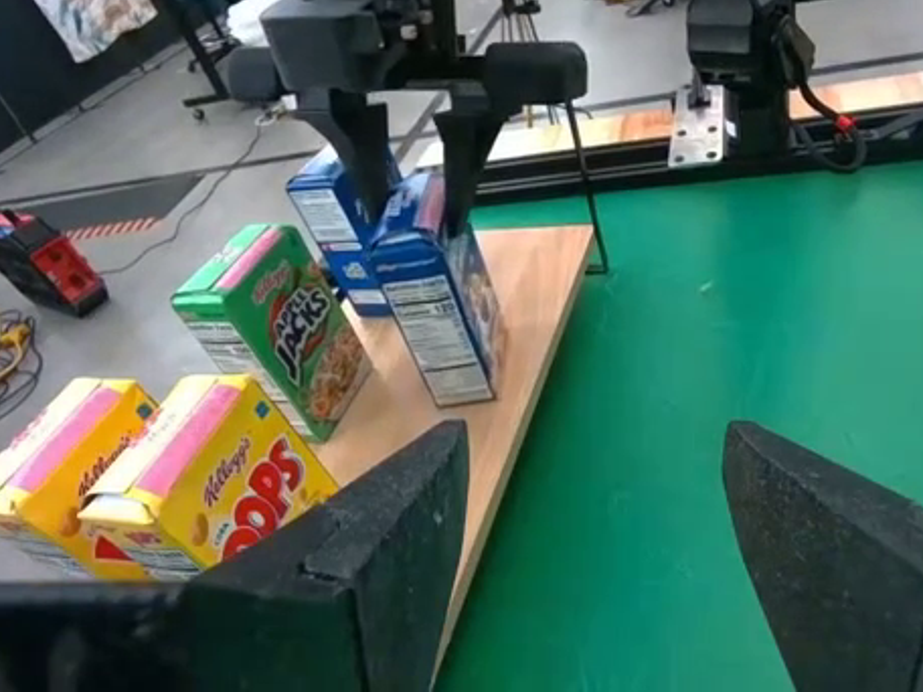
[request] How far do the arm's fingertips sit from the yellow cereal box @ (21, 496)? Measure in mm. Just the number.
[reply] 268
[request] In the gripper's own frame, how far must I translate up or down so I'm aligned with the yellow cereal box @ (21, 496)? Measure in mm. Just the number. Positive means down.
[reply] 94
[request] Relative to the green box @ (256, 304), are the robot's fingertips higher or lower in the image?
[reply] lower
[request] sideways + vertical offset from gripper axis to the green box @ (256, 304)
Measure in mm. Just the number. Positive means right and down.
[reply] (-169, 54)
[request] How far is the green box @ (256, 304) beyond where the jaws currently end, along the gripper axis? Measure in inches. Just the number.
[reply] 9.9
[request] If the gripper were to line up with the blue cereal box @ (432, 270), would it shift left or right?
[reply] left
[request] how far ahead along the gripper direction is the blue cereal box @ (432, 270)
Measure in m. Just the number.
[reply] 0.237
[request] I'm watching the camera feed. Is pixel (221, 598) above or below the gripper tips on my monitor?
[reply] below
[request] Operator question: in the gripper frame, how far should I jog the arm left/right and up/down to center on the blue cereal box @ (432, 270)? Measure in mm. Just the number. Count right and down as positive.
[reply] (-66, 30)
